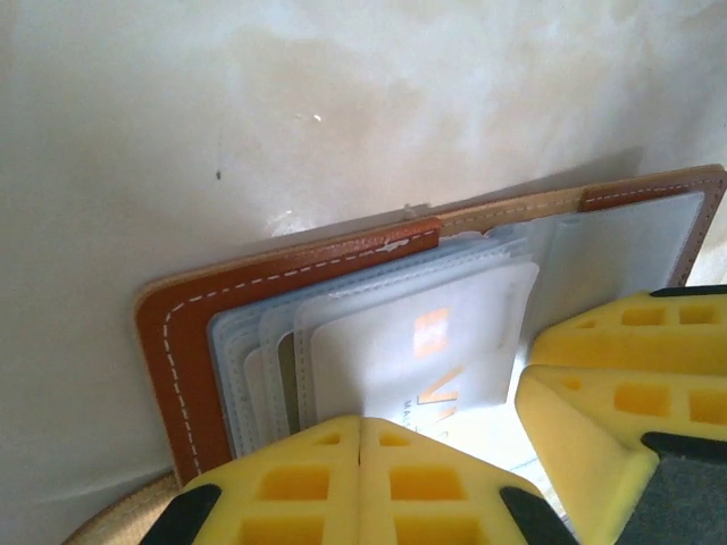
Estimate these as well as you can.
Depth of the pale credit card at (x=443, y=352) from the viewer? -> 9.7 centimetres.
how far between the pale credit card at (x=443, y=352) and the spot at pixel (x=623, y=395) -> 4.2 centimetres.
The spot at pixel (x=342, y=93) further away than the spot at pixel (x=565, y=340)? (yes/no) -> No.
Any idea how far the spot at pixel (x=282, y=258) is from the spot at pixel (x=280, y=317)? -> 1.0 centimetres.
distance camera the spot at pixel (x=116, y=337) -> 6.8 centimetres.
Is it the spot at pixel (x=282, y=258) or the spot at pixel (x=586, y=164) that's closer to the camera? -> The spot at pixel (x=282, y=258).
